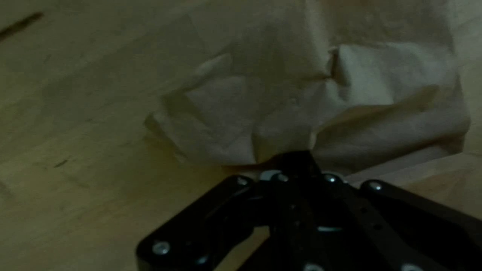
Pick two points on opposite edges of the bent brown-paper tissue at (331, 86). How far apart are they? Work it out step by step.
True size: about 16.3 cm
Endpoints: (183, 86), (459, 86)
Size in the image = 459 - 183 = 276 px
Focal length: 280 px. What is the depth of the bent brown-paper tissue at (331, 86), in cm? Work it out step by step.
Depth = focal length * true size / size in the image = 280 * 16.3 / 276 = 16.5 cm
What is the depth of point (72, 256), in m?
0.175
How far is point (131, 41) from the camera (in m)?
0.136
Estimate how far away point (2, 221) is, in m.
0.160
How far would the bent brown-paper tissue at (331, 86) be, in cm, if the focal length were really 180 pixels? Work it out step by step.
Depth = focal length * true size / size in the image = 180 * 16.3 / 276 = 10.6 cm
